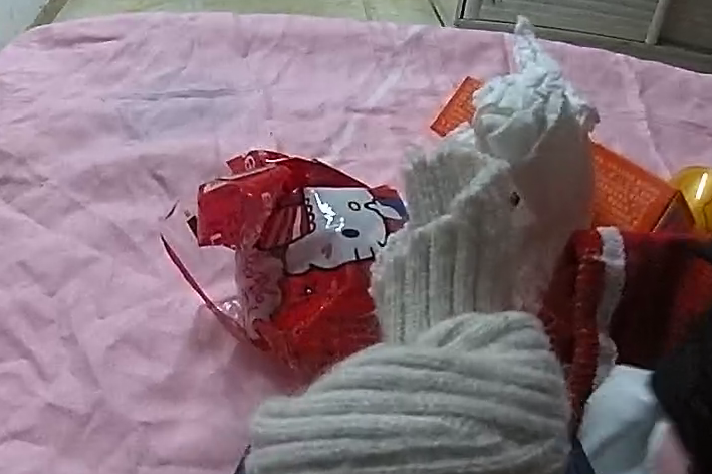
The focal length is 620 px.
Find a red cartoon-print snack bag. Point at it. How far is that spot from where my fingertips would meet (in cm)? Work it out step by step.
Where the fingertips would meet: pixel (408, 466), depth ≈ 13.1 cm
Red cartoon-print snack bag: pixel (302, 226), depth ≈ 14.5 cm
Ahead = object depth - fingertip depth = 14.5 - 13.1 = 1.4 cm
Right of the fingertips ≈ -2.5 cm
Down from the fingertips ≈ -5.4 cm
Distance = sqrt(ahead^2 + right^2 + down^2) = sqrt(1.4^2 + (-2.5)^2 + (-5.4)^2) = 6.1 cm
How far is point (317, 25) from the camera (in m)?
0.266
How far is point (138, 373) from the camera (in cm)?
14.2
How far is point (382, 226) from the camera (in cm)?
14.7
